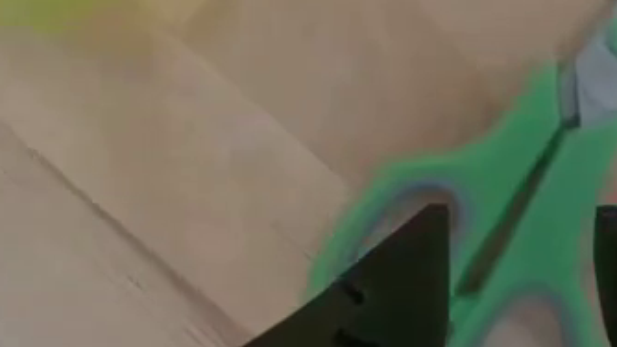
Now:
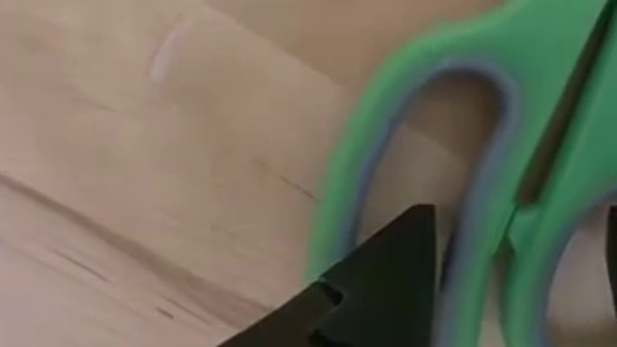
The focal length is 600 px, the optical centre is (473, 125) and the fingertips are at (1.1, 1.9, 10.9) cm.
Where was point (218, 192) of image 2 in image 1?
[246, 246]
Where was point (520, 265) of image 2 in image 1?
[453, 341]
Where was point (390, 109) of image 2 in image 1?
[378, 205]
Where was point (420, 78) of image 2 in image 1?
[401, 188]
